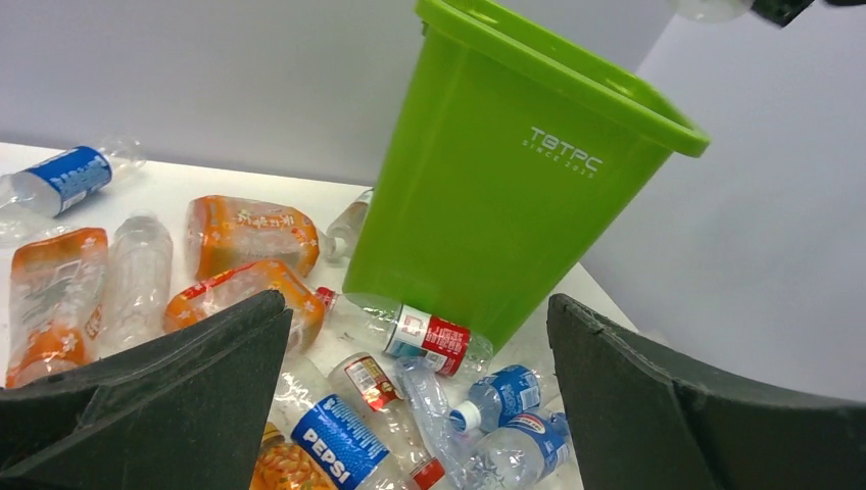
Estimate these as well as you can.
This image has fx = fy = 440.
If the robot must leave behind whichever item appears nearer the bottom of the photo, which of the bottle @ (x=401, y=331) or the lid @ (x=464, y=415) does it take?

the bottle

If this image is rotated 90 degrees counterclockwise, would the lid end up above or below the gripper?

above

